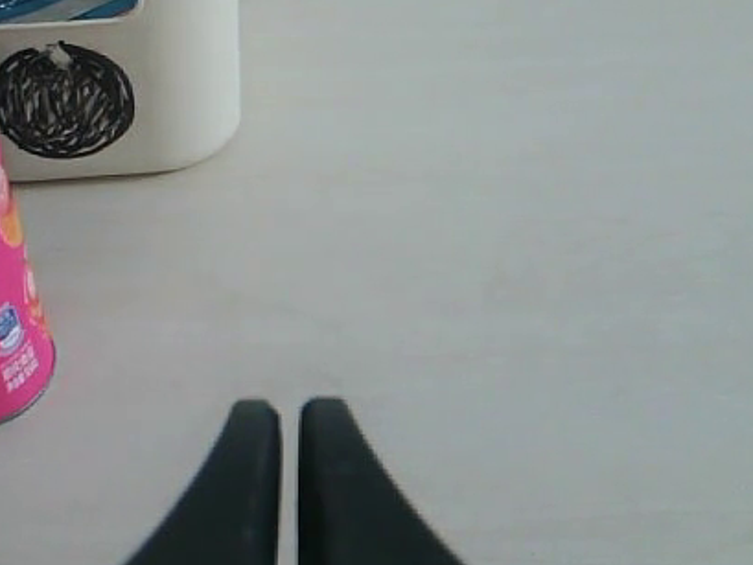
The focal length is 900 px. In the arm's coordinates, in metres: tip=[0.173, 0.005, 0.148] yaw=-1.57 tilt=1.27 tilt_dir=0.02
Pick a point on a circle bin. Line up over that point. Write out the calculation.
Circle bin: at (170, 46)
Spot straight below the gripper: below the picture
Error right in the picture ≈ -0.064 m
Error up in the picture ≈ 0.311 m
Picture right, in the arm's axes = (cos(yaw), sin(yaw)) = (cos(-1.57), sin(-1.57)) = (0.001, -1.000)
Picture up, in the arm's axes = (-sin(yaw), cos(yaw)) = (1.000, 0.001)
Move = error right × picture right + error up × picture up = -0.064 × (0.001, -1.000) + 0.311 × (1.000, 0.001) = (0.311, 0.064) m
Target = tip + move = (0.173, 0.005) + (0.311, 0.064) = (0.484, 0.069) m
Length of the move = √(0.311² + 0.064²) = 0.318 m
Lined up already (within 0.02 m)? 0.318 ≥ 0.02, so no
